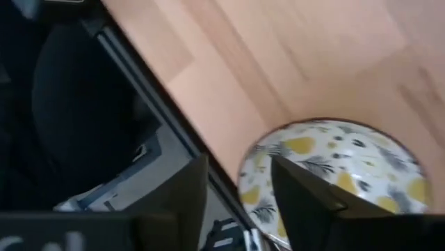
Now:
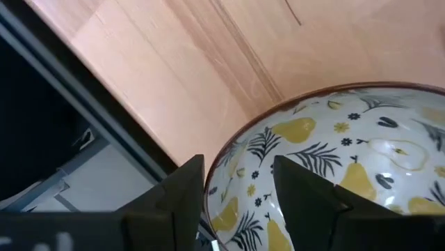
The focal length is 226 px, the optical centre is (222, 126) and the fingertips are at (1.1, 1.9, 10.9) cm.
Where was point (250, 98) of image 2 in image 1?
[268, 110]
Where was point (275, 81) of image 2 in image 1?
[286, 105]
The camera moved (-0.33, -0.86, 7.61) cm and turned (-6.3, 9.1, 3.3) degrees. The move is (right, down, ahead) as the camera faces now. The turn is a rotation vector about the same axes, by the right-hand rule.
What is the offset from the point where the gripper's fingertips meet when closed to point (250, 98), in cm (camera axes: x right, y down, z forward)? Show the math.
In image 1: (268, 110)
Lens distortion: too large to triangulate
Depth by eye ≈ 14.6 cm
Right of the camera = (x − centre x) × depth / focal length = (250 − 222) × 14.6 / 226 = 1.8 cm
Down from the camera = (y − centre y) × depth / focal length = (98 − 126) × 14.6 / 226 = -1.8 cm
From the fingertips = (right, down, depth) − fingertips = (1.8, -1.8, 14.6) − (1.1, 1.9, 10.9) = (0.7, -3.7, 3.7) cm
If I closed now, would that point be between the fingertips? no
